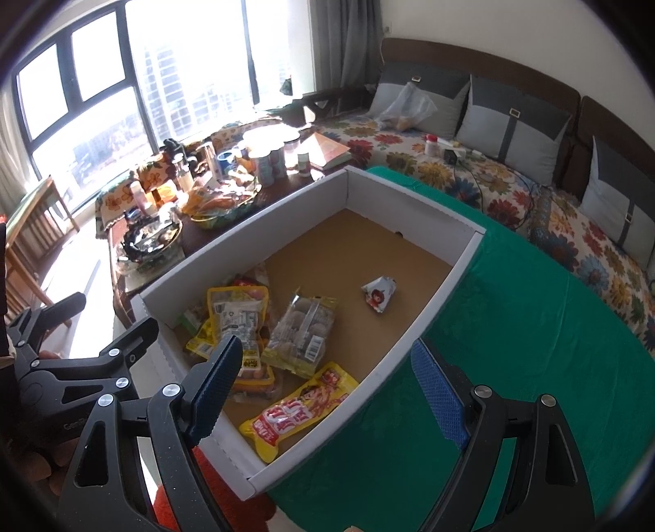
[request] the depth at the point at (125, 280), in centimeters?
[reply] Close to 54.4cm.
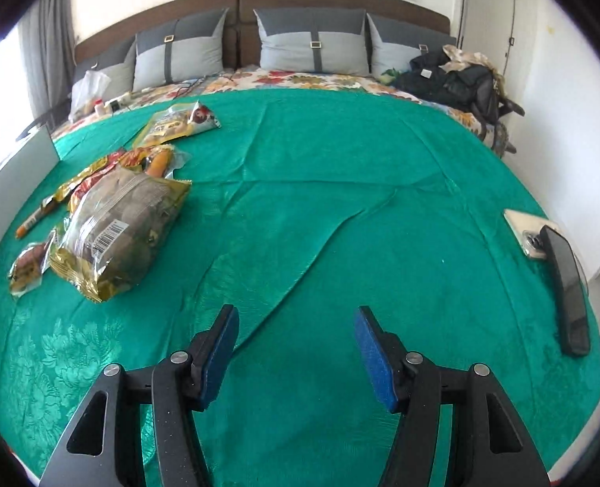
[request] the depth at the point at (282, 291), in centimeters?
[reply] Close to 15.0cm.
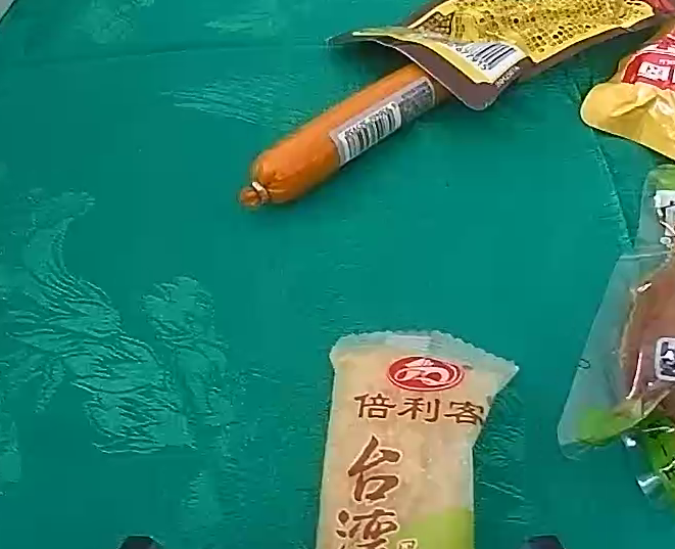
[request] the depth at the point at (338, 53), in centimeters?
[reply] Close to 21.6cm.
